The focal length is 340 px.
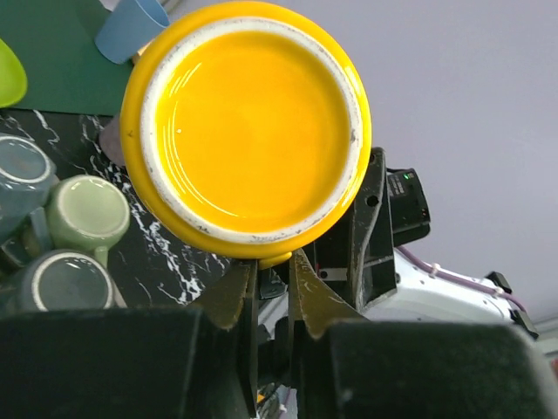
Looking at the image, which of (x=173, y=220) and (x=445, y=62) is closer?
(x=173, y=220)

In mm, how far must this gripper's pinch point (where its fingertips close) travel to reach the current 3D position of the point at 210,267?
492

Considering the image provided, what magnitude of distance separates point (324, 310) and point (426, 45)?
2.350 ft

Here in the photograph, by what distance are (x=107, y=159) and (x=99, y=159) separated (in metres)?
0.014

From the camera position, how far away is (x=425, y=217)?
31.1 centimetres

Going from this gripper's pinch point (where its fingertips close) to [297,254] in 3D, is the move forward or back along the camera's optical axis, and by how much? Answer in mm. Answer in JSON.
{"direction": "back", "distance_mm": 18}

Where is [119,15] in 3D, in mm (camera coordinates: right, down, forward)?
(-286, -351, 599)

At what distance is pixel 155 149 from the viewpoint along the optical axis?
0.331ft

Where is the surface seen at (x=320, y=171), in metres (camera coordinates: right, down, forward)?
(0.014, -0.014, 0.116)

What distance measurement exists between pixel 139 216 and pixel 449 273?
450mm

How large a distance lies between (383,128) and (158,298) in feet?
1.765

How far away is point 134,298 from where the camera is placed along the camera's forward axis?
1.496 feet

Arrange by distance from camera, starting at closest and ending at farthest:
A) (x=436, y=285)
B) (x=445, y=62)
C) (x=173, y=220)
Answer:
(x=173, y=220) < (x=436, y=285) < (x=445, y=62)

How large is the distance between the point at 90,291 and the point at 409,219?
0.303m

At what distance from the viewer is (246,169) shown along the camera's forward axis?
0.372 feet

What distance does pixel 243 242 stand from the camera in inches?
4.30

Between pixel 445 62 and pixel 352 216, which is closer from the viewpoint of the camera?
pixel 352 216

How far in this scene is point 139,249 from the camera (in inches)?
19.73

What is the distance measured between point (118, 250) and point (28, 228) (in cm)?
15.6

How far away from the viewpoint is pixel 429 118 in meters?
0.677

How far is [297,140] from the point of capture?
11.5 centimetres

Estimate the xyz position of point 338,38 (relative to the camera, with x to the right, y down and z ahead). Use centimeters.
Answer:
(12.0, -35.8, 69.5)

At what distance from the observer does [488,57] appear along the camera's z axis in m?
0.616

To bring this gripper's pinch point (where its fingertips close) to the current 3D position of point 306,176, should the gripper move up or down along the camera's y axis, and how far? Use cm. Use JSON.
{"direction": "up", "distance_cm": 3.2}

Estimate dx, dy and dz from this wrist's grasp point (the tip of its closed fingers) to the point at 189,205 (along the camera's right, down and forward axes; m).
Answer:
(-0.026, -0.022, -0.043)

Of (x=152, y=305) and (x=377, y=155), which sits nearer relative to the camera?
(x=377, y=155)

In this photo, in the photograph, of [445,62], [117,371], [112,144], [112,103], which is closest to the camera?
[117,371]
